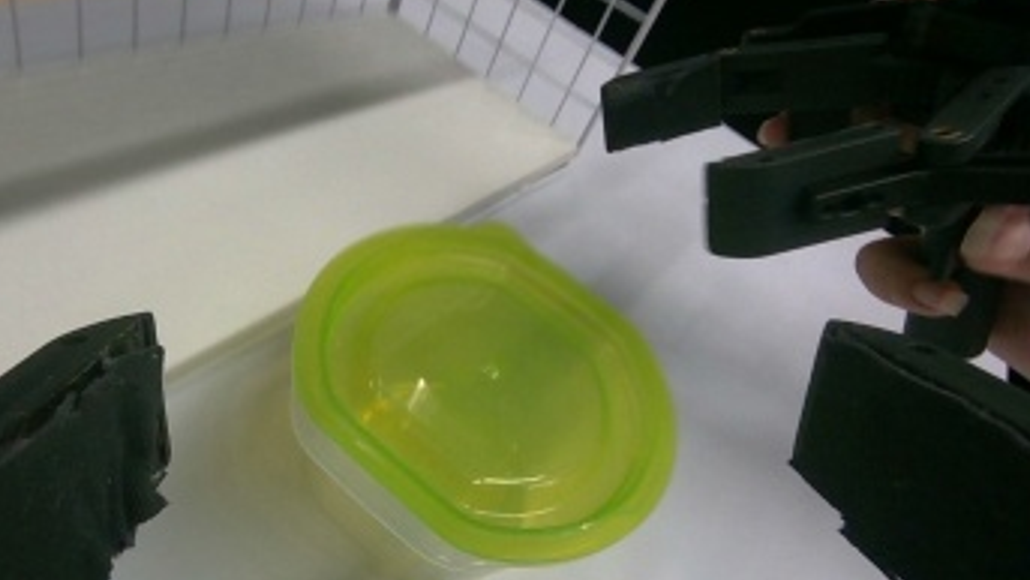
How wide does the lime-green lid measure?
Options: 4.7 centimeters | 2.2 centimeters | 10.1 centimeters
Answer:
10.1 centimeters
